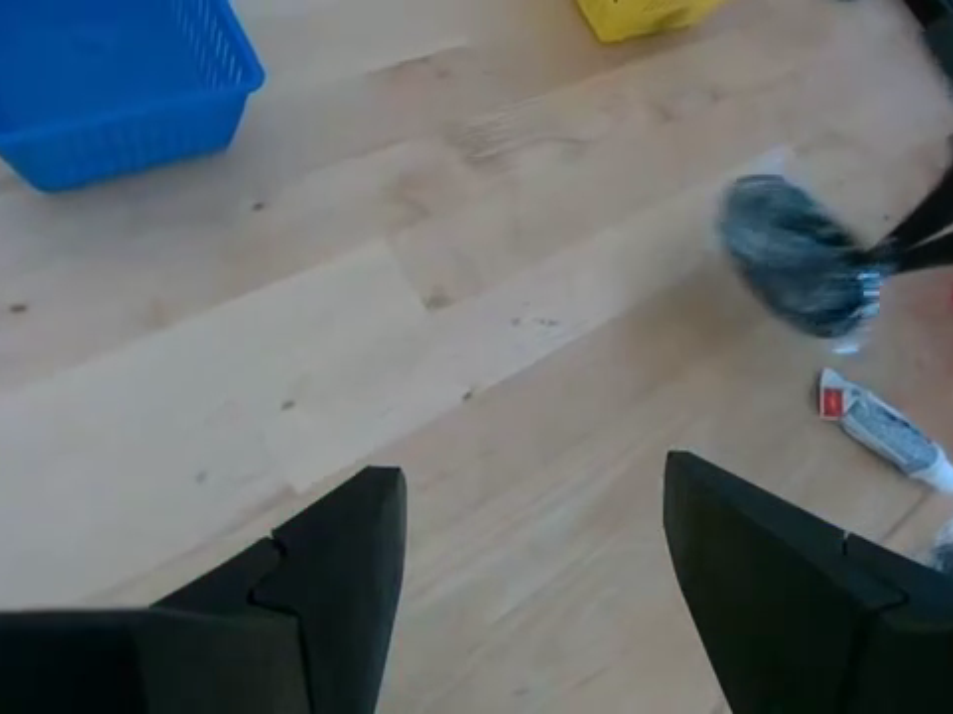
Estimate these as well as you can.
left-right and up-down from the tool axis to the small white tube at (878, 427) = right by 0.23 metres, down by 0.11 metres
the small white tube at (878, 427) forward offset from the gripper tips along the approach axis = 0.24 metres
